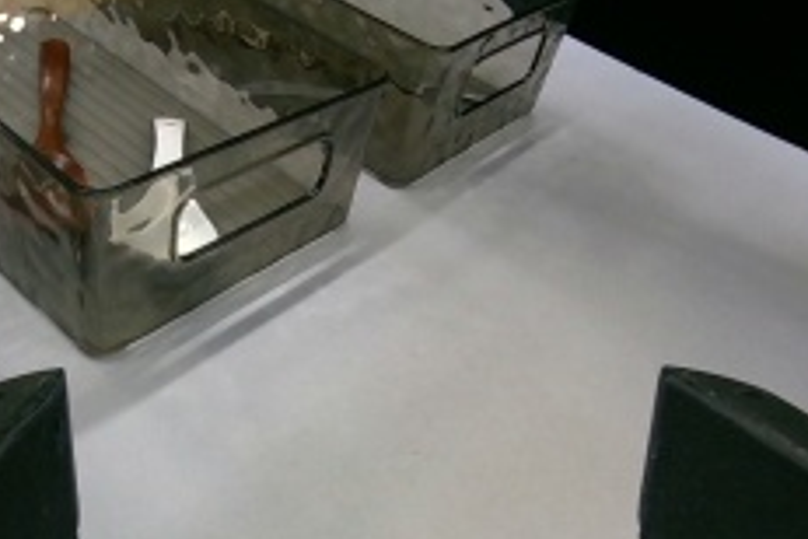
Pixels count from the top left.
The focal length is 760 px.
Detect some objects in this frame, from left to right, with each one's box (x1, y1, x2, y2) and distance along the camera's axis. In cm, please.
- brown wooden stick: [35, 38, 91, 231], 40.6 cm
- white plastic utensil: [112, 116, 217, 259], 26.0 cm

